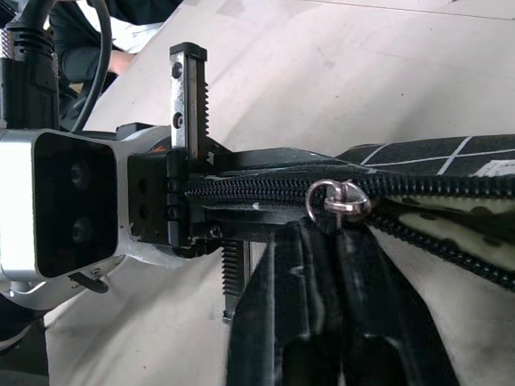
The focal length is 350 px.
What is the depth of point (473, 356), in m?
0.130
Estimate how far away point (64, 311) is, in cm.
30.8
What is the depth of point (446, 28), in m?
0.219
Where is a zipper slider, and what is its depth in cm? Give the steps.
Location: (347, 200)
Opposite edges: (305, 203), (371, 205)
Size in the image = √((371 − 305)² + (205 − 203)²) = 66 px
True size ≈ 1.6 cm
Distance from the camera = focal length × true size ÷ size in the image = 350 × 1.6 ÷ 66 = 8.5 cm
